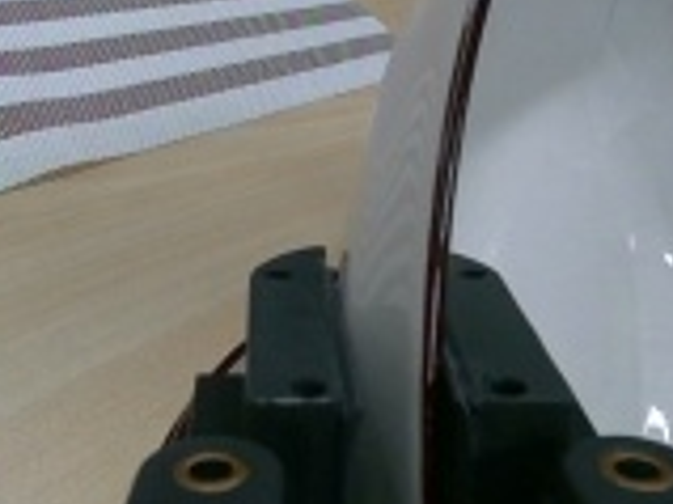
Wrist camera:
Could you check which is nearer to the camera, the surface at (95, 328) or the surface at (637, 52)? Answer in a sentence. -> Of the surface at (95, 328) and the surface at (637, 52), nearest the camera position is the surface at (637, 52).
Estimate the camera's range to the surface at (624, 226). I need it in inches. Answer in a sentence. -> The distance from the camera to the surface at (624, 226) is 7.9 in.
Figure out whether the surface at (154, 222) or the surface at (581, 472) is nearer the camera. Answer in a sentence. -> Between the surface at (581, 472) and the surface at (154, 222), the one closer to the camera is the surface at (581, 472).
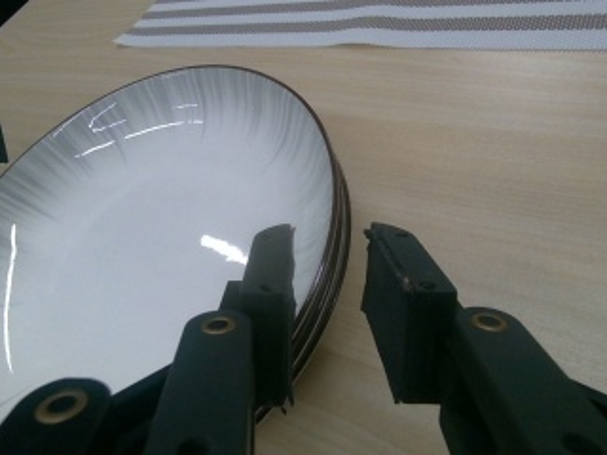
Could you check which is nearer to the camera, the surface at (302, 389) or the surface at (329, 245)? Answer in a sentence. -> Of the surface at (302, 389) and the surface at (329, 245), nearest the camera position is the surface at (329, 245).
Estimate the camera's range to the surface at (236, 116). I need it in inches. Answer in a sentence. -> The distance from the camera to the surface at (236, 116) is 7.8 in.
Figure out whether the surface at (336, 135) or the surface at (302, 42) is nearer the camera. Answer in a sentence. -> Between the surface at (302, 42) and the surface at (336, 135), the one closer to the camera is the surface at (336, 135).
